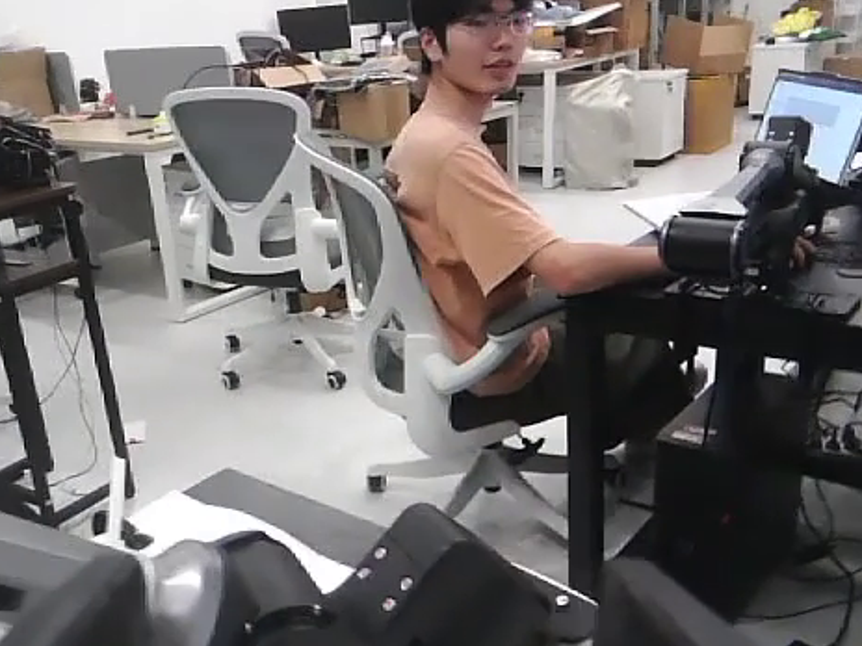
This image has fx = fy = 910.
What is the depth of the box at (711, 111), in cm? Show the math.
Real span: about 48.4 cm
Edges: (709, 152), (713, 76)
Span in the image = sqrt((713 - 709)^2 + (152 - 76)^2) = 76 px
Distance from the camera = focal length * real span / span in the image = 910 * 48.4 / 76 = 579.5 cm
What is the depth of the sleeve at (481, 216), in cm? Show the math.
Real span: about 22.3 cm
Edges: (442, 168), (522, 266)
Span in the image = sqrt((522 - 442)^2 + (266 - 168)^2) = 127 px
Distance from the camera = focal length * real span / span in the image = 910 * 22.3 / 127 = 159.8 cm
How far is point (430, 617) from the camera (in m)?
0.39
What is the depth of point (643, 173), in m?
5.85
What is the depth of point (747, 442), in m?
1.77
